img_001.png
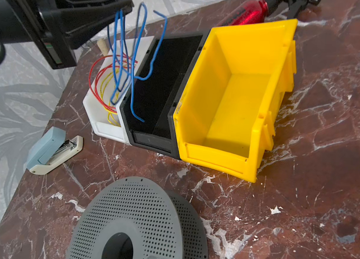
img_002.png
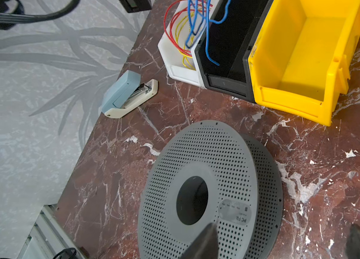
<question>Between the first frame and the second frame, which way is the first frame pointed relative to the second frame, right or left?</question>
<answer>right</answer>
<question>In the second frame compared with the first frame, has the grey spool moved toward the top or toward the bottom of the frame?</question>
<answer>toward the top</answer>
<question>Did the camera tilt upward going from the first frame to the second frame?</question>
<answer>no</answer>
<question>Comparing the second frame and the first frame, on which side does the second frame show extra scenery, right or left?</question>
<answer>left</answer>
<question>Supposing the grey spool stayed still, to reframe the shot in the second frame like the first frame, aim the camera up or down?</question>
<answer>up</answer>
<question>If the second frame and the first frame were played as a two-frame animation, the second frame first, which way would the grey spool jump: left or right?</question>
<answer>left</answer>
